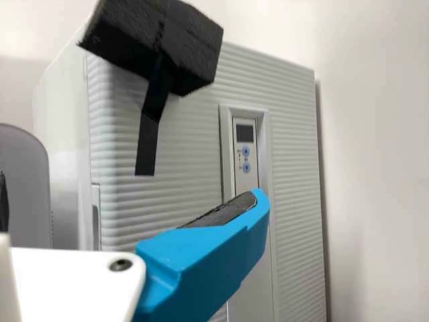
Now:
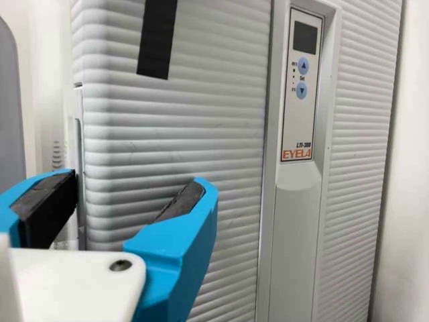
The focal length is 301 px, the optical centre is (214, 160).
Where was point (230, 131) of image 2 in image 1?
[197, 203]
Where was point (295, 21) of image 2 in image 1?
[237, 125]
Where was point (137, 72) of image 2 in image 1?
[135, 174]
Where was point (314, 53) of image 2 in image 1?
[252, 141]
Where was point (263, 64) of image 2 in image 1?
[217, 155]
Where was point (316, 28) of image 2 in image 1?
[251, 126]
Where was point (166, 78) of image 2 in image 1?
[153, 174]
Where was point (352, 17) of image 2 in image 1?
[277, 113]
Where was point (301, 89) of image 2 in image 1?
[246, 166]
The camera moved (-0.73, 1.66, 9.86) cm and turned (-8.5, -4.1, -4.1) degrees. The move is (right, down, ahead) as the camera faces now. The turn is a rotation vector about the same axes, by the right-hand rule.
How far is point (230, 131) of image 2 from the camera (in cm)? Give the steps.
In image 1: (197, 203)
Lens distortion: small
With the camera's turn undone = (197, 203) rotated by (8.5, 4.1, 4.1) degrees = (217, 158)
Parallax in y = 158 - 131 = 27 px
Pixels from centre = 158 - 160 = -2 px
Depth = (focal length × move down - pixels from centre × move ahead) / parallax = (301 × 1.66 - (-2) × 9.86) / 27 = (499.66 - (-19.72)) / 27 = 519.38 / 27 = 19.2 cm
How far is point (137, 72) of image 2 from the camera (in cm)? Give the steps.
In image 1: (135, 174)
Lens distortion: small
With the camera's turn undone = (135, 174) rotated by (8.5, 4.1, 4.1) degrees = (158, 125)
Parallax in y = 125 - 72 = 53 px
Pixels from centre = 125 - 160 = -35 px
Depth = (focal length × move down - pixels from centre × move ahead) / parallax = (301 × 1.66 - (-35) × 9.86) / 53 = (499.66 - (-345.1)) / 53 = 844.76 / 53 = 15.9 cm
